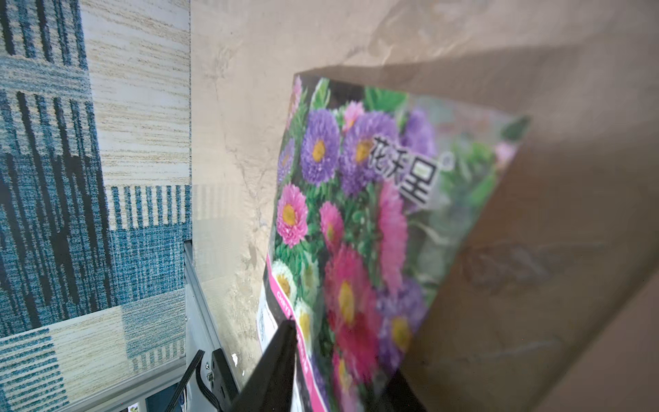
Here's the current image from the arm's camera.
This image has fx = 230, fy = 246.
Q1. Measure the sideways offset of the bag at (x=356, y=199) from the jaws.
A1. Right by 1 cm.

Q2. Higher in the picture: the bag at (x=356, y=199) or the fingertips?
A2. The bag at (x=356, y=199).

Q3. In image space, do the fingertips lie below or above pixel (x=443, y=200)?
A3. Below.

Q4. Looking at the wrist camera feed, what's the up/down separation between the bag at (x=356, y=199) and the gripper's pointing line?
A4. Up by 6 cm.

